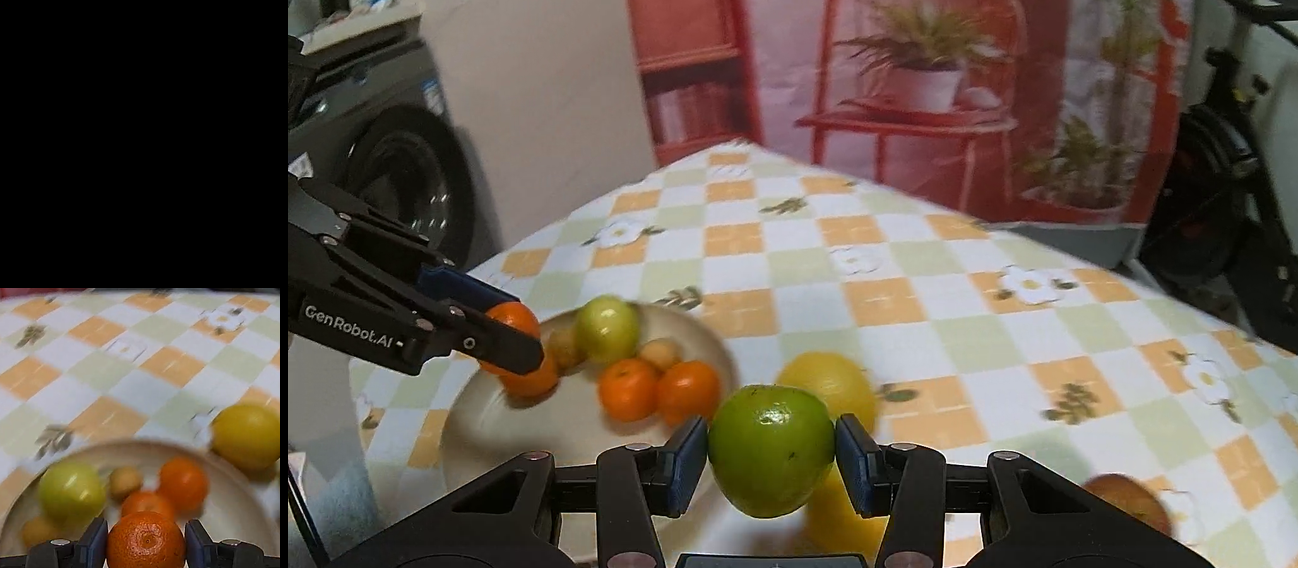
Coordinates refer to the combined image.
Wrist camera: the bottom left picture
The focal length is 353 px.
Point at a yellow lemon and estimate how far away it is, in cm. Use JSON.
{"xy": [248, 437], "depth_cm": 27.1}
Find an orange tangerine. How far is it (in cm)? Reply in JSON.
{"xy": [146, 549], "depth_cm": 14.1}
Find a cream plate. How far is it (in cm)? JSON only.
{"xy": [245, 503], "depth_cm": 25.9}
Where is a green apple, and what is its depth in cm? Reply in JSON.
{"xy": [71, 492], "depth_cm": 22.8}
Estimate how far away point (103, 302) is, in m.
0.467
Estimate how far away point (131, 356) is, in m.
0.391
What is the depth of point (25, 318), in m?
0.435
